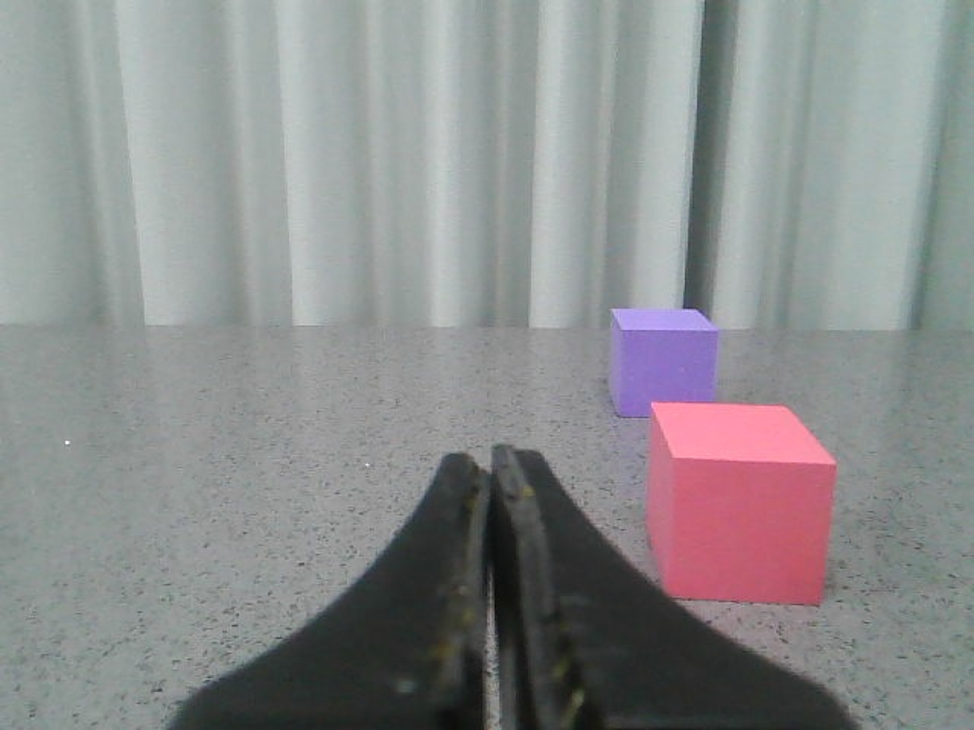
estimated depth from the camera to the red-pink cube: 11.2 inches
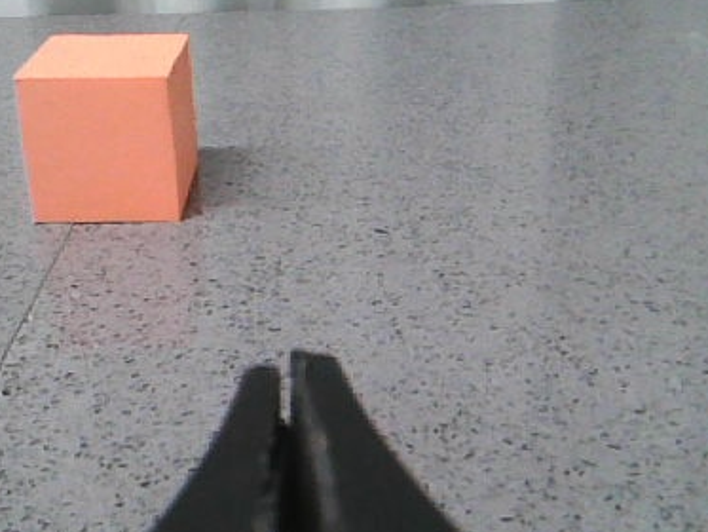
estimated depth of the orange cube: 14.4 inches
